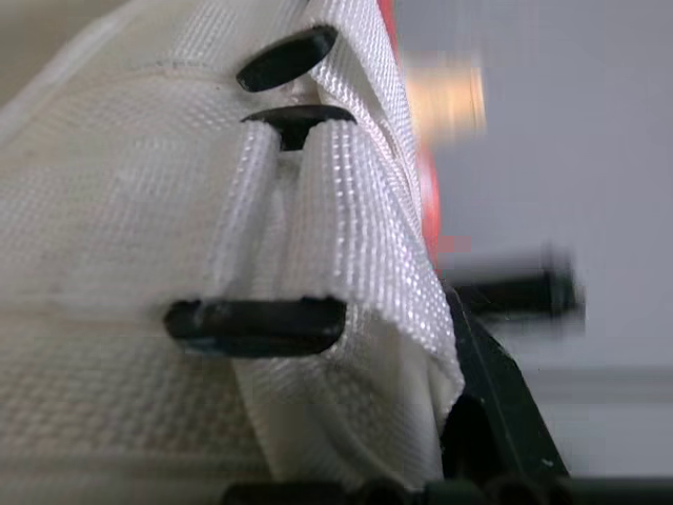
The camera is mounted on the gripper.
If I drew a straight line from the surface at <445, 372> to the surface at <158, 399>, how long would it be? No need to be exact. 2 in
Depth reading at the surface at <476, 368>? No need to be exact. 3 in
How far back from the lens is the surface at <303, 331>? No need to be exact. 3 in
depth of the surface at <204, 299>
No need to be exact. 3 in
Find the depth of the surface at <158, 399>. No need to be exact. 3 in
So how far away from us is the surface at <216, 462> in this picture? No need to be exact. 3 in
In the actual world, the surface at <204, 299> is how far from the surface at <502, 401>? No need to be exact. 2 in
